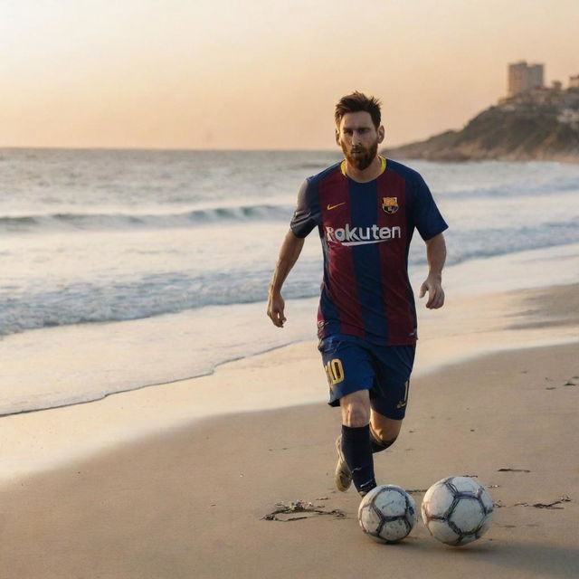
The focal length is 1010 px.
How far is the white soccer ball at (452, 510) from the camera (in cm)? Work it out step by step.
Opposite edges: (421, 510), (493, 510)
True size ~ 29.3 cm
Size in pixels = 493 - 421 = 72 px
Depth = focal length * true size / size in pixels = 1010 * 29.3 / 72 = 411.0 cm
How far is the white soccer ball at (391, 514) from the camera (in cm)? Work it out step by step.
Opposite edges: (357, 514), (417, 514)
True size ~ 24.5 cm
Size in pixels = 417 - 357 = 60 px
Depth = focal length * true size / size in pixels = 1010 * 24.5 / 60 = 412.4 cm
